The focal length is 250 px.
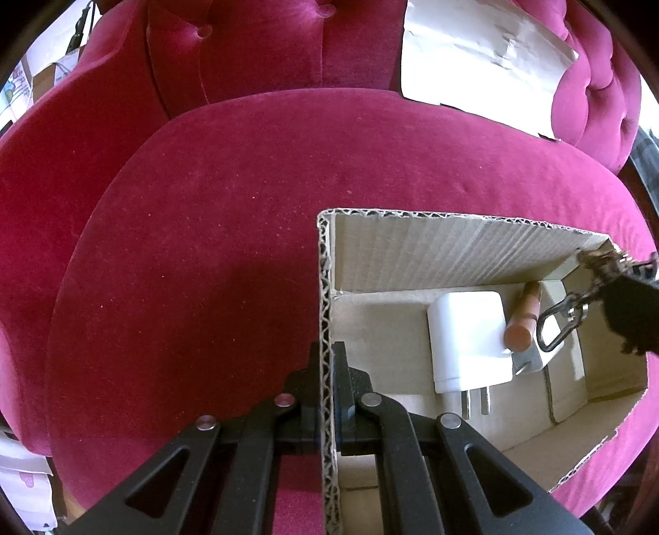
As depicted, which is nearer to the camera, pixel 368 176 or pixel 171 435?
pixel 171 435

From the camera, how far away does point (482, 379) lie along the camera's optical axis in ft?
0.321

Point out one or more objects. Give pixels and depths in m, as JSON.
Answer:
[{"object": "open cardboard box", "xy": [453, 247], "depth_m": 0.106}, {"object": "white plug adapter", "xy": [468, 336], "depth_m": 0.107}, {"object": "brown tube", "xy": [523, 325], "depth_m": 0.094}]

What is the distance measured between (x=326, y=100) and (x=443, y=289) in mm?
266

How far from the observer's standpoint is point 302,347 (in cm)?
13.4

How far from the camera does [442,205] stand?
0.175 m

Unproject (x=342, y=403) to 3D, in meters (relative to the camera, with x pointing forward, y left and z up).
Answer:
(0.077, -0.006, -0.039)

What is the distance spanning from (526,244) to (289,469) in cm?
17.0

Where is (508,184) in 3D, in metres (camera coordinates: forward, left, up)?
(0.188, -0.180, 0.099)

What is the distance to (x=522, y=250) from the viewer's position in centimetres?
10.5

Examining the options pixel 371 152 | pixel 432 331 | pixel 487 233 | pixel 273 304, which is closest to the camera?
pixel 487 233

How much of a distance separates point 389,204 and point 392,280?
73 millimetres

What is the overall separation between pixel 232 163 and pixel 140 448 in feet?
0.788

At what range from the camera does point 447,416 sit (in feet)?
0.222

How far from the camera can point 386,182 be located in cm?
18.5

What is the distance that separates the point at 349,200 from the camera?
0.583 ft

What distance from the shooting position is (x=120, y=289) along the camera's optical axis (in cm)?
15.1

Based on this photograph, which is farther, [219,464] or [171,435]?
[171,435]
